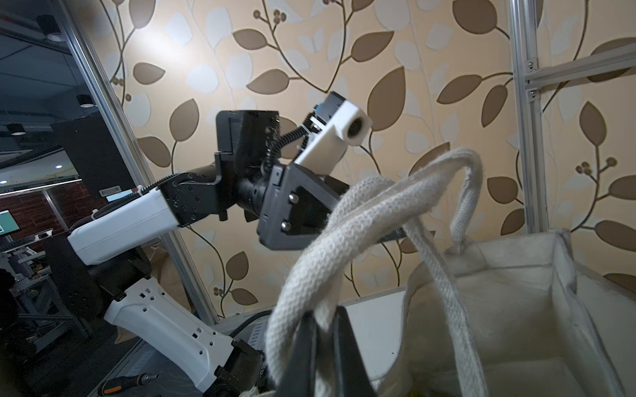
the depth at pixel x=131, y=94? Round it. 59 centimeters.
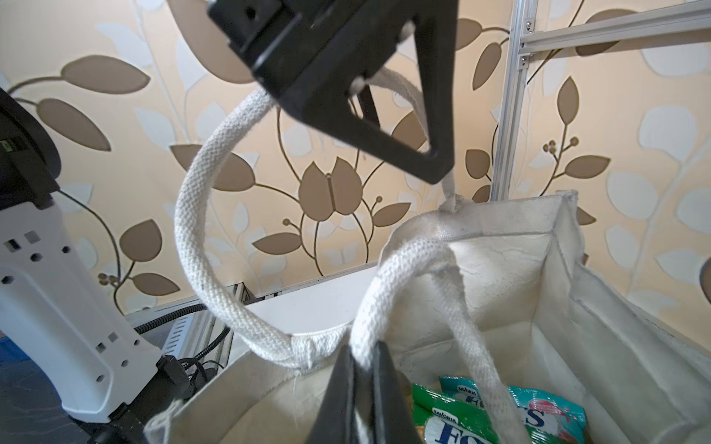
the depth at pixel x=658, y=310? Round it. 43 centimeters.
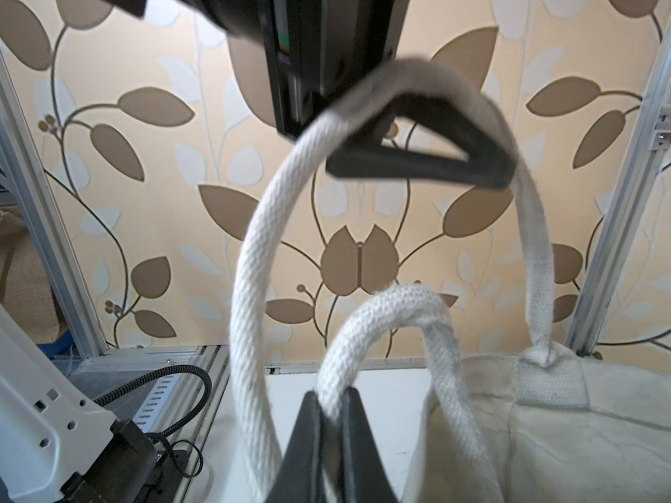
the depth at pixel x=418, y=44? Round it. 42 centimeters.
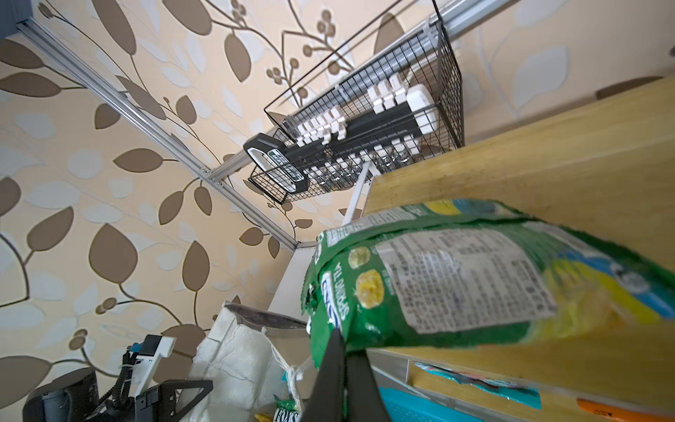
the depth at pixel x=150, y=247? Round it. 71 centimeters.
